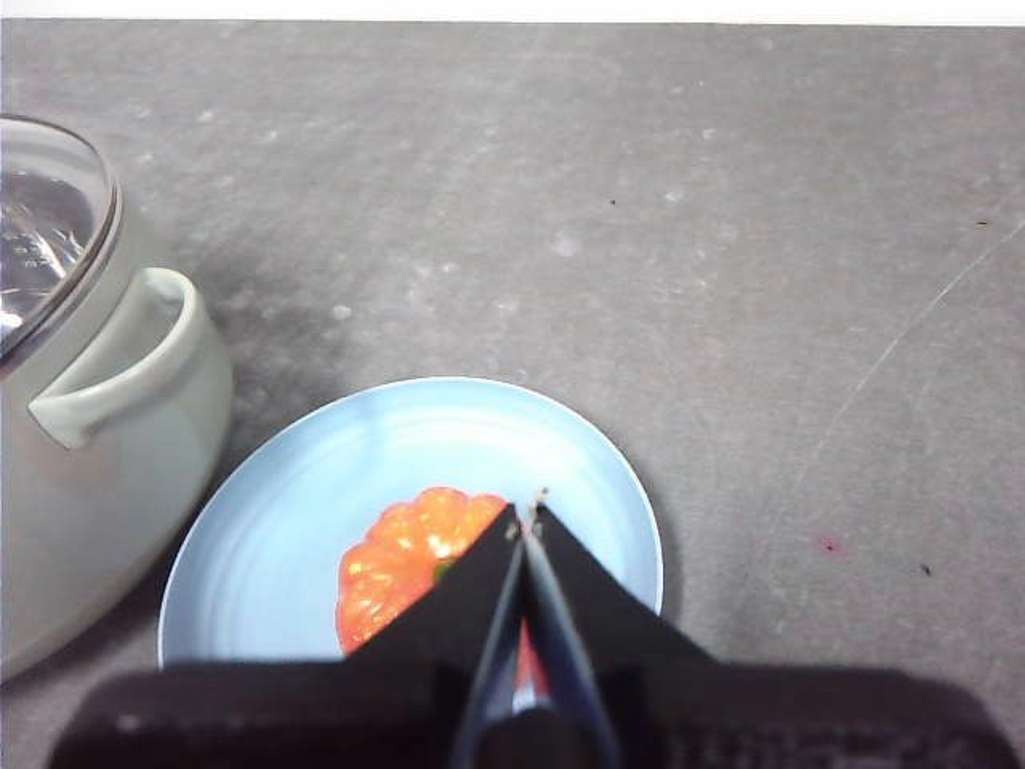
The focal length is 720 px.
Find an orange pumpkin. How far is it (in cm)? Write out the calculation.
Position in the image: (418, 537)
Endpoints: (336, 623), (461, 492)
Size in the image = √((461 - 336)² + (623 - 492)²) = 181 px
Real size ≈ 6.3 cm
Depth = focal length · real size / size in the image = 720 · 6.3 / 181 = 25.1 cm
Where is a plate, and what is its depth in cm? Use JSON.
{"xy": [250, 593], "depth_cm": 31.1}
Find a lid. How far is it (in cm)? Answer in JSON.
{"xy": [58, 193], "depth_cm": 33.6}
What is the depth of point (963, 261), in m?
0.414
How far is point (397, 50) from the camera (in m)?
0.675
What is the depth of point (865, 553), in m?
0.302
